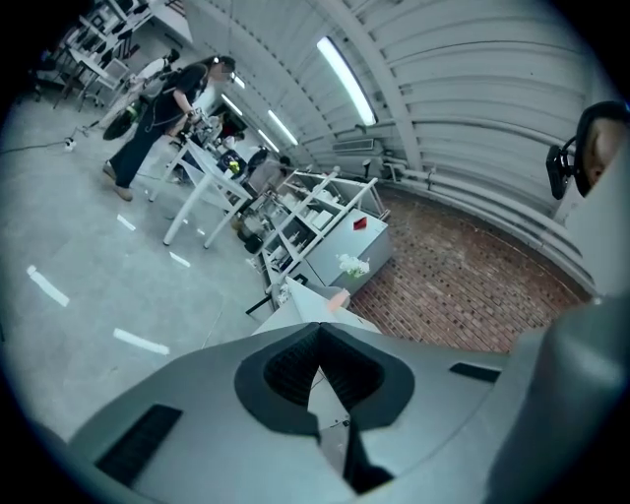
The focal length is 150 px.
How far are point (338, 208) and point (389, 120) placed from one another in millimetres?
1430

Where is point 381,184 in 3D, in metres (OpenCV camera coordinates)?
(1.262, -1.304, 2.690)

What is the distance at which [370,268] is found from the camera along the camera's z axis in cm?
168.1

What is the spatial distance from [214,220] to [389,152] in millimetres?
3292

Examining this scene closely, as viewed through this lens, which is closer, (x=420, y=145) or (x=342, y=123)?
(x=420, y=145)

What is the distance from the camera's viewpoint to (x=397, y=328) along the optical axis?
4.569 feet

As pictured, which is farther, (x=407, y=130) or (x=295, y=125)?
(x=295, y=125)

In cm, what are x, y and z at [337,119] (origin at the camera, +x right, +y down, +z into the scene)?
(40.0, -269.7, 248.4)

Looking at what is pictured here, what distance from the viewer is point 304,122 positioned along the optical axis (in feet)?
10.684

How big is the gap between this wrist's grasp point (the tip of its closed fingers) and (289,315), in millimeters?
514

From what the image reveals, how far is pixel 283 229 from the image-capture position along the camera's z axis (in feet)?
8.528

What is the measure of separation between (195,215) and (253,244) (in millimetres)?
1052

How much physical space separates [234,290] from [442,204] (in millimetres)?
2919

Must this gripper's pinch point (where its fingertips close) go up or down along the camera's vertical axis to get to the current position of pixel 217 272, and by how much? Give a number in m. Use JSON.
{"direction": "down", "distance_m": 0.181}

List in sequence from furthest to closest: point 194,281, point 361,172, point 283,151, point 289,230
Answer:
point 283,151
point 361,172
point 289,230
point 194,281

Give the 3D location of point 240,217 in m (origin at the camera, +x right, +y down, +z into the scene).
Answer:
(-1.645, -0.709, 2.943)

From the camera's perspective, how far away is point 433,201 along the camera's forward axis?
186.3 cm

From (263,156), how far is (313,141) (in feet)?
10.941

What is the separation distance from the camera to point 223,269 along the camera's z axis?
153.9cm

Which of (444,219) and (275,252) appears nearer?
(444,219)

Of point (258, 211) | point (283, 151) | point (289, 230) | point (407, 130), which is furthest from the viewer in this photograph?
point (283, 151)

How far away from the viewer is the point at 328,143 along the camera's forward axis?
3404 mm

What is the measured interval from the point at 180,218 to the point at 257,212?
2608 millimetres

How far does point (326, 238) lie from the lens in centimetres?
180.6

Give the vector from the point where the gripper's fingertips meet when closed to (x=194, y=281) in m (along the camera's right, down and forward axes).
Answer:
(-1.074, 0.214, 0.953)

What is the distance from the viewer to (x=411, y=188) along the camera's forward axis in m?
2.136

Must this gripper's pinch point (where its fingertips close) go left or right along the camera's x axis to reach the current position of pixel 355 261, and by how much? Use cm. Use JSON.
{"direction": "right", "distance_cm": 18.1}
